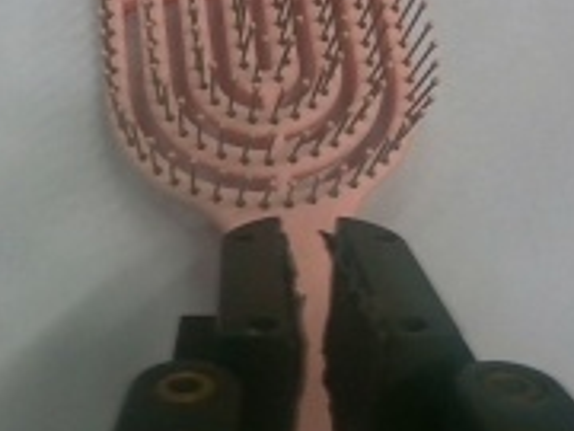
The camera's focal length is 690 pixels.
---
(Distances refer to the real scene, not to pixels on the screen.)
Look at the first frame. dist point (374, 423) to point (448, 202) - 10 centimetres.
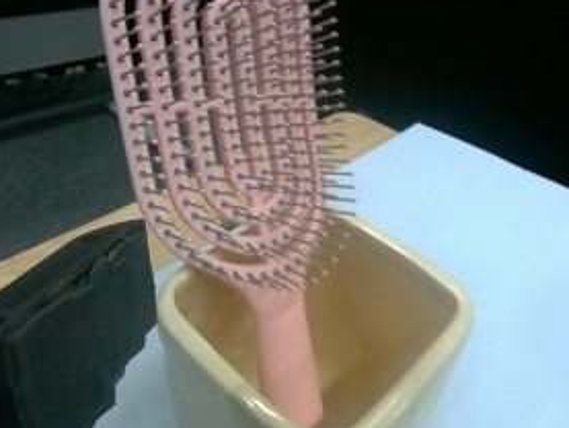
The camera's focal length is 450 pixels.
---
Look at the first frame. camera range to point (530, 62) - 18 centimetres.
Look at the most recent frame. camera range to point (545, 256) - 32 centimetres.
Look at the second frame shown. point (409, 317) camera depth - 17 centimetres.
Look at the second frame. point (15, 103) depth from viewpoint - 180 centimetres.
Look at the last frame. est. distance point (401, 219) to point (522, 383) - 15 centimetres.
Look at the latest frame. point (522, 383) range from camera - 24 centimetres.
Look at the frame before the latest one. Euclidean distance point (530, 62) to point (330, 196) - 7 centimetres.
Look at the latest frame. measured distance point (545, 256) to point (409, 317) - 22 centimetres.
